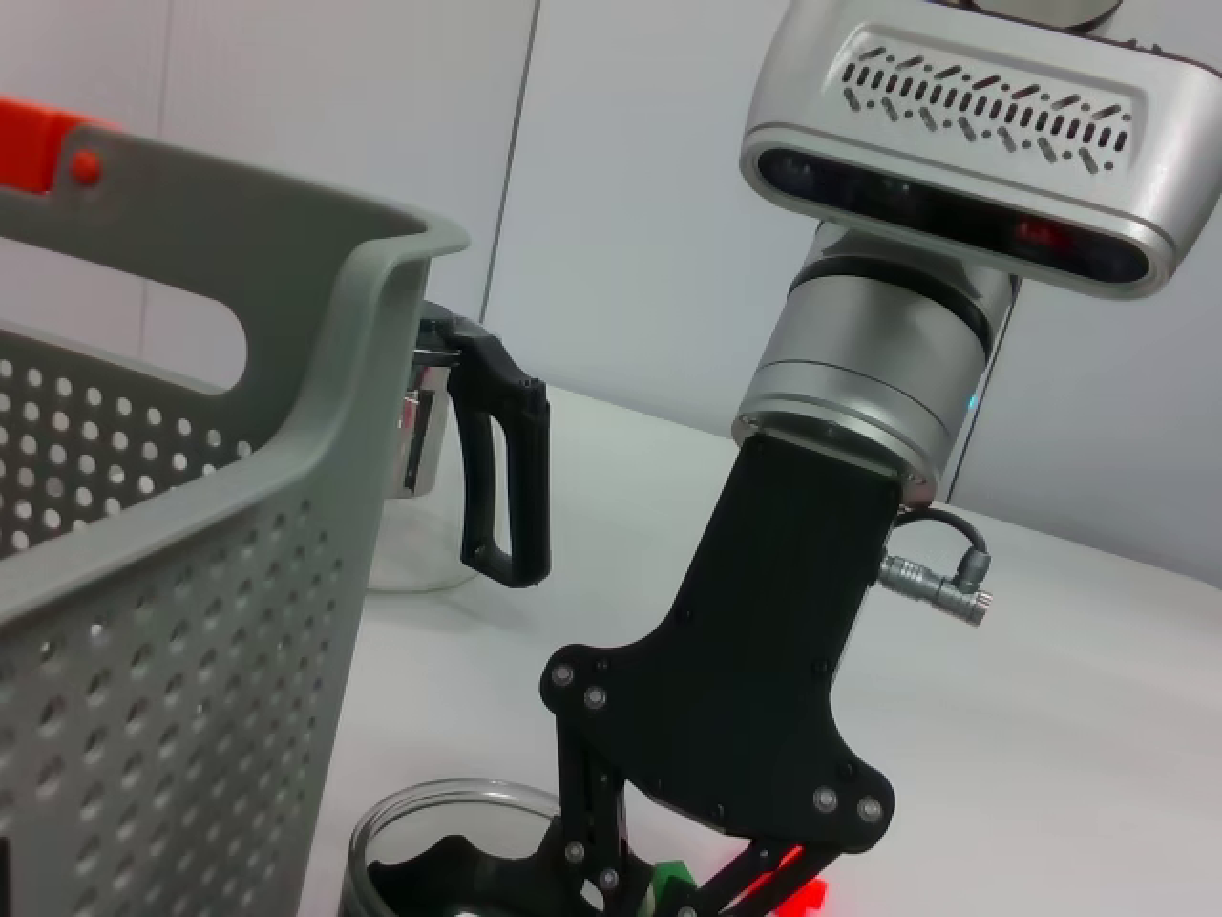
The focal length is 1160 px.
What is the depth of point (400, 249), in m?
0.23
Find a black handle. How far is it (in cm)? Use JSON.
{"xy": [489, 390], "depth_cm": 48.3}
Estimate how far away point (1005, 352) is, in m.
0.82
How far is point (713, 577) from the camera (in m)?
0.28
